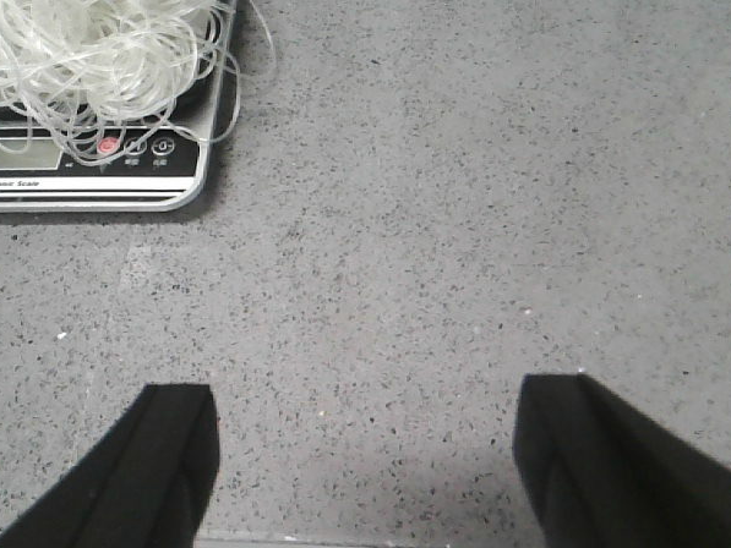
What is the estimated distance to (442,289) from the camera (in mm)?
296

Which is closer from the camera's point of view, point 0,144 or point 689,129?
point 0,144

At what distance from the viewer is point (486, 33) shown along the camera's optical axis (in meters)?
0.388

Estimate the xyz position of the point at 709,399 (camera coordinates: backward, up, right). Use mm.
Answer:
(-268, -54, 149)

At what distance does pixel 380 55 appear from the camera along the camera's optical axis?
37.9cm

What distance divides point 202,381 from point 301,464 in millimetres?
59

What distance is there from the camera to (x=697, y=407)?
26.6cm

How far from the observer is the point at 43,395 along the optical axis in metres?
0.272

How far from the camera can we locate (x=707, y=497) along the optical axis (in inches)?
2.83

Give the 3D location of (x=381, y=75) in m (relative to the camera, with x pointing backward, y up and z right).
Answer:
(-0.371, 0.123, 0.010)

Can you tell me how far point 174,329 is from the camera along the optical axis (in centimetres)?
28.8

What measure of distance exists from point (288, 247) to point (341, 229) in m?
0.029

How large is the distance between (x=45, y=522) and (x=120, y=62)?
263mm

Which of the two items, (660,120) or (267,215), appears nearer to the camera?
(267,215)

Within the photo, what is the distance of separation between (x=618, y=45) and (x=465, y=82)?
0.101 metres

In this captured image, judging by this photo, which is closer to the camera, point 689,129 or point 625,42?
point 689,129

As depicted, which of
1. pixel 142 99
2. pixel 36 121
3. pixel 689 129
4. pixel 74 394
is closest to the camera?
pixel 74 394

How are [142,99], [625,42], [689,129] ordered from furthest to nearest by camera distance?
[625,42], [689,129], [142,99]

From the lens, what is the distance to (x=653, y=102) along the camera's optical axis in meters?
0.355

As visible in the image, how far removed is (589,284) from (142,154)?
0.772 ft

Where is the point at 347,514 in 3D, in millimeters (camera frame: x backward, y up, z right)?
(-247, -97, -7)

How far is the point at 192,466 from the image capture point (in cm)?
9.2

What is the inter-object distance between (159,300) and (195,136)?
9.0cm
